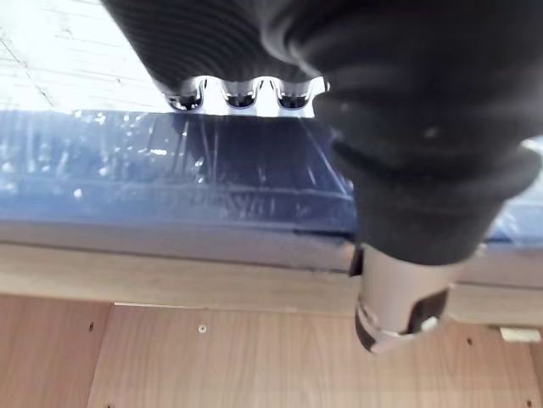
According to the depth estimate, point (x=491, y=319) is eleven centimetres from the camera.
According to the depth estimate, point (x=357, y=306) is eight centimetres from the camera.
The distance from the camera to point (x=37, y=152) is eight centimetres.
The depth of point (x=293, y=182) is eight centimetres.
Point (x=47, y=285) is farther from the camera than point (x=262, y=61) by four centimetres.
